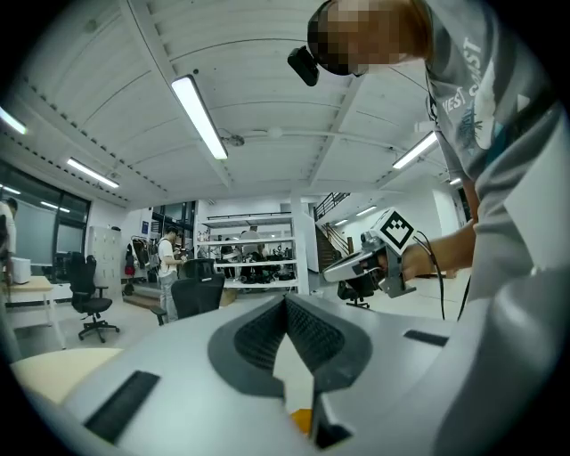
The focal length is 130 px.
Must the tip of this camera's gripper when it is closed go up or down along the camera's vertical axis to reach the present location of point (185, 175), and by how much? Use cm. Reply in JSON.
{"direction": "up", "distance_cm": 119.1}

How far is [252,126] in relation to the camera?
1.59 meters

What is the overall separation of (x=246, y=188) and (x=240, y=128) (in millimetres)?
1592

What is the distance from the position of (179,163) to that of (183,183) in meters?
0.75

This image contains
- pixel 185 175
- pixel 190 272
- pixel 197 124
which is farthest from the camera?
pixel 185 175

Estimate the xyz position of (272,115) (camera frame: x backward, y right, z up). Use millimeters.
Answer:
(-1449, -171, 1457)

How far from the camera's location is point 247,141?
6.023ft

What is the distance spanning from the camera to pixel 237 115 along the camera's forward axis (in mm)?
1396

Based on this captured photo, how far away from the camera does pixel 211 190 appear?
10.234ft

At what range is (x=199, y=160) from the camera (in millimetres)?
2101

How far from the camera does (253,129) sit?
164.5 centimetres

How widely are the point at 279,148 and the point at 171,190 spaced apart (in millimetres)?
3071

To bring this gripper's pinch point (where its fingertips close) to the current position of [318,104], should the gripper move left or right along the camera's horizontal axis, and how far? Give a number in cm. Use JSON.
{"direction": "right", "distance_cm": 40.0}

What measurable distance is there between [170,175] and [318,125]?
3080 mm

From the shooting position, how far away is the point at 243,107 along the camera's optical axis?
1.30 metres

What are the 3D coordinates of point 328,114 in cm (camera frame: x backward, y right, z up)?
(-142.4, 56.3, 149.1)

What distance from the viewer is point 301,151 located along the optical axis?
211.5cm

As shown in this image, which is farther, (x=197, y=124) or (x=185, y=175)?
(x=185, y=175)

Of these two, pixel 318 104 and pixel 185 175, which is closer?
pixel 318 104

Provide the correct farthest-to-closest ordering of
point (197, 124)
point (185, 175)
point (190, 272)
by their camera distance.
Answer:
point (185, 175) → point (197, 124) → point (190, 272)

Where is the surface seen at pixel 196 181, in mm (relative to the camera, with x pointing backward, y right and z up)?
(-2687, -2038, 1067)

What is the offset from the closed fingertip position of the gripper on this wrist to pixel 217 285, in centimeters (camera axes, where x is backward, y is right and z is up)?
(-94.9, -59.8, -45.4)

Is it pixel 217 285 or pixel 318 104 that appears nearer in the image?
pixel 217 285

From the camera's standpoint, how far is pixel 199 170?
2.37 metres

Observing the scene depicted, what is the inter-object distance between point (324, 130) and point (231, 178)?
81.56 inches

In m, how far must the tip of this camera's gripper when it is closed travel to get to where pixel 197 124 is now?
1.81

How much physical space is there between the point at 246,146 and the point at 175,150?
1.28m
